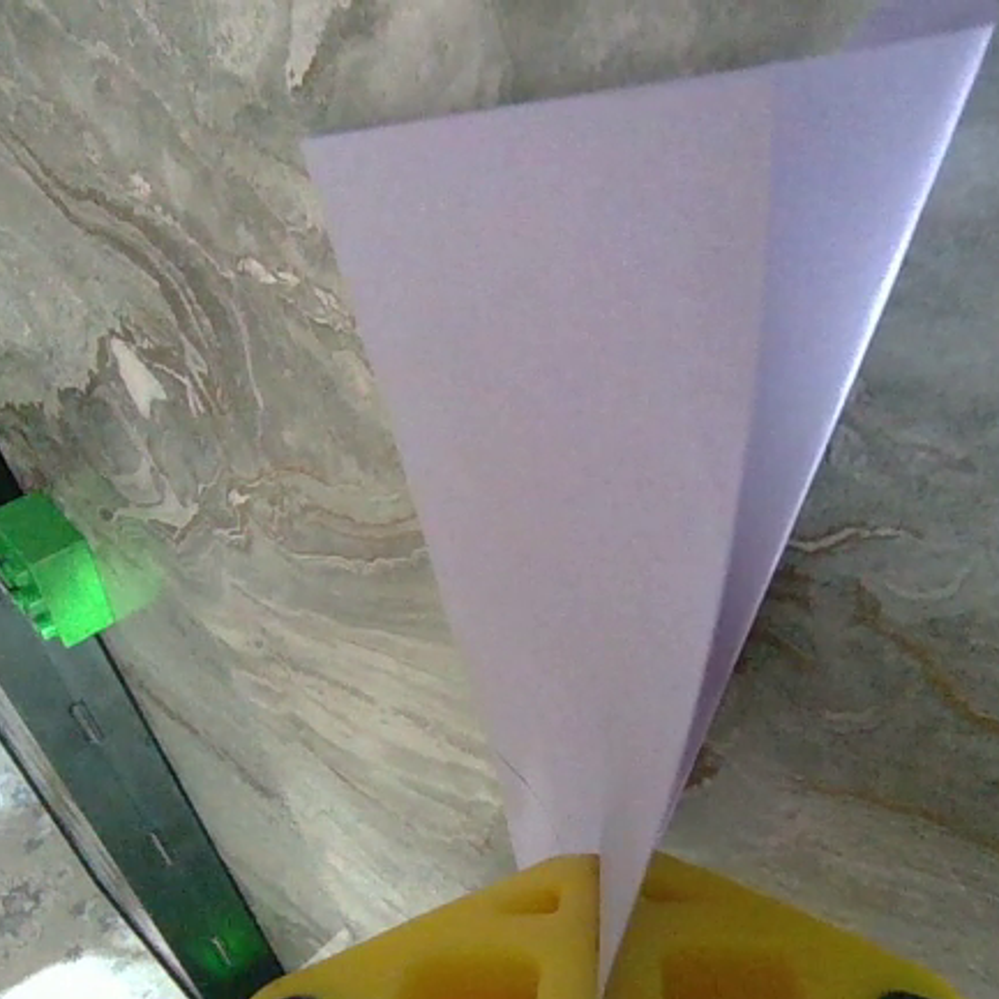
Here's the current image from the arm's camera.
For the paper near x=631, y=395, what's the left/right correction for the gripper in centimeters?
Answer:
0.3 cm to the right
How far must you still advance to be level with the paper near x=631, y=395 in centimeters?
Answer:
2.3 cm
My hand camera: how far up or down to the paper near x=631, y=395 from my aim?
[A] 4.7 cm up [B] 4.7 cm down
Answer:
A
